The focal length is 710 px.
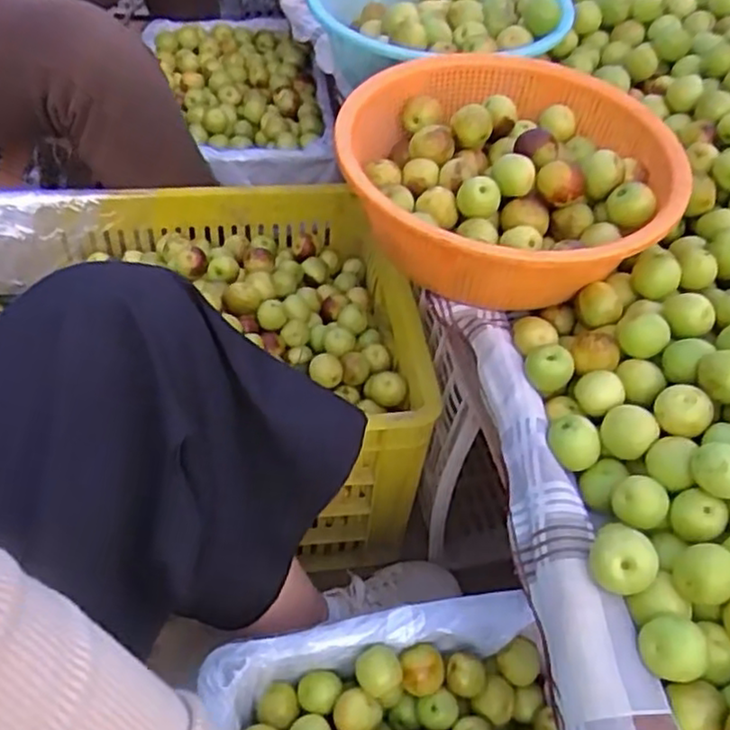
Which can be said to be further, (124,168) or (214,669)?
(124,168)

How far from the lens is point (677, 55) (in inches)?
28.16

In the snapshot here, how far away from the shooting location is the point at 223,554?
54.5 cm

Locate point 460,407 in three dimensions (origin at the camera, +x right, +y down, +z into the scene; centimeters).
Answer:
(8.6, 3.8, 63.8)

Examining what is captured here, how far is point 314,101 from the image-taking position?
1060 millimetres

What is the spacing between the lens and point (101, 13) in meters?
0.80

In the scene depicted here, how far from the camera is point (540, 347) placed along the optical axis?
1.624 feet

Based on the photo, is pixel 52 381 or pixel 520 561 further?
pixel 520 561

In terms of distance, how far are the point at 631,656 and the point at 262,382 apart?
0.28 m

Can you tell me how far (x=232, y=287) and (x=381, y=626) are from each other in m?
0.37

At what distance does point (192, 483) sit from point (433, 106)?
1.240 ft

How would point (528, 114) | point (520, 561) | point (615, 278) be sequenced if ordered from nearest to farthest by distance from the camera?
point (520, 561), point (615, 278), point (528, 114)

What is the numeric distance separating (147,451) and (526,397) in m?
0.25

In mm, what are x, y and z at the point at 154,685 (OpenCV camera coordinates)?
(-102, 155, 345)

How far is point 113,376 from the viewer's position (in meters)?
0.38

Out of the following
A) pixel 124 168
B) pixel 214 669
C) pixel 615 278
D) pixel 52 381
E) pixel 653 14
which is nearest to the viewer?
pixel 52 381

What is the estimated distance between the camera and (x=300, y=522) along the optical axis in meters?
0.57

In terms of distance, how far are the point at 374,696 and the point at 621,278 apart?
0.36 metres

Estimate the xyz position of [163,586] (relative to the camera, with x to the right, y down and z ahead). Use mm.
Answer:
(-118, 130, 416)

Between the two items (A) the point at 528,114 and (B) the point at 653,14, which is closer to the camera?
(A) the point at 528,114

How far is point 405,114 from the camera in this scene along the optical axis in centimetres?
60.5

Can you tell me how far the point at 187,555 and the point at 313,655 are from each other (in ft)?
0.52

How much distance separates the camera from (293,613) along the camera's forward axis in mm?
604
